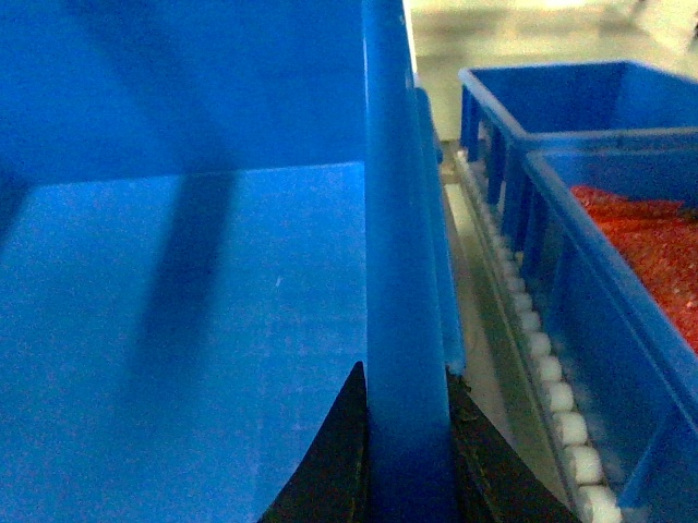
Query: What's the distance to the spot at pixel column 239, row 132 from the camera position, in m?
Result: About 0.305 m.
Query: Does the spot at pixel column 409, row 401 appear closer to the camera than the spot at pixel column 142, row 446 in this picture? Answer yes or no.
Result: Yes.
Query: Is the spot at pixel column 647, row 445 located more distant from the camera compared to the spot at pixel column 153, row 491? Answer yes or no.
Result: Yes.
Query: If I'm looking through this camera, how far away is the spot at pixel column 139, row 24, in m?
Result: About 0.240 m.
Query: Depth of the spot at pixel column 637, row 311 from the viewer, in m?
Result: About 0.277 m.
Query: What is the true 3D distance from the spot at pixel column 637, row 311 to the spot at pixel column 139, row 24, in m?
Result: About 0.342 m.
